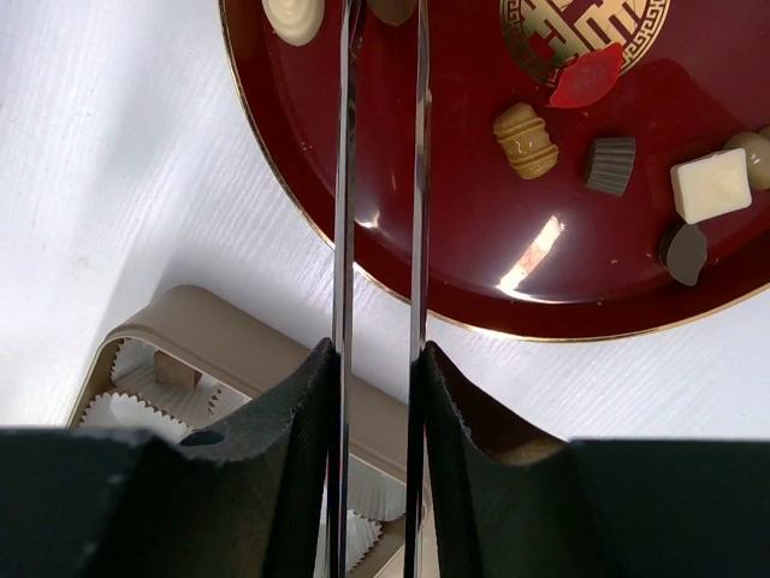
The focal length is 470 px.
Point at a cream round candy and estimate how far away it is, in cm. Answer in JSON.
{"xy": [295, 18], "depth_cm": 19.7}
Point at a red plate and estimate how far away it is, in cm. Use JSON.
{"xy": [546, 258], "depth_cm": 23.7}
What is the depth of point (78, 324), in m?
0.279
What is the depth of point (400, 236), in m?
0.238
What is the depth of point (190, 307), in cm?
24.4
